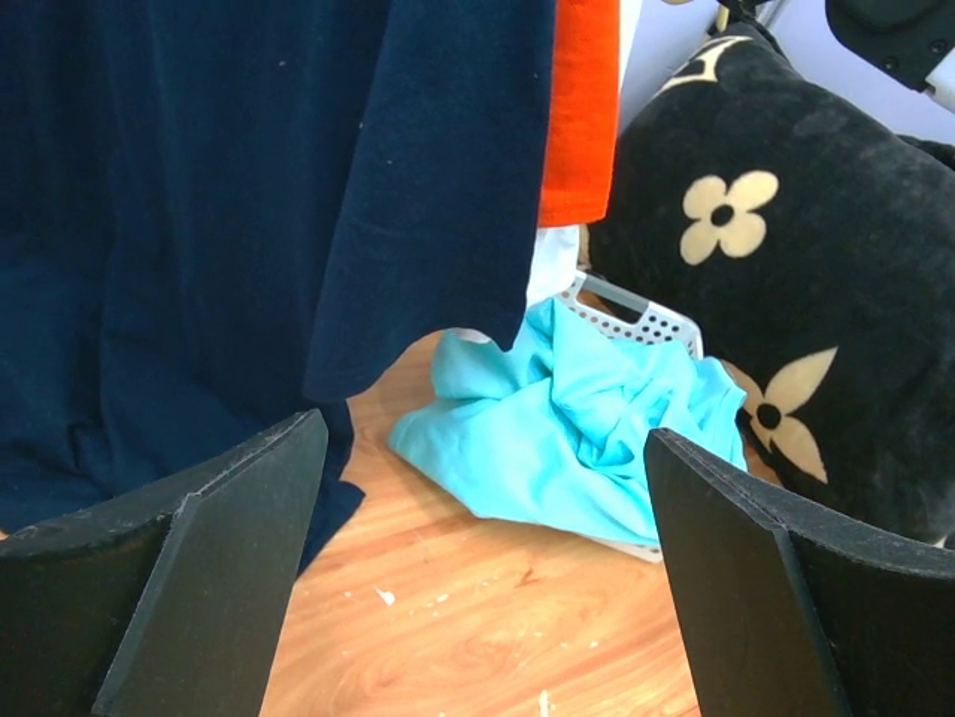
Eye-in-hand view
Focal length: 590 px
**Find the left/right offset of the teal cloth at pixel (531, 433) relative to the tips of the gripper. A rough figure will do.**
3 centimeters to the right, approximately.

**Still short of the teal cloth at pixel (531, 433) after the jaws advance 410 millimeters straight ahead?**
Nope.

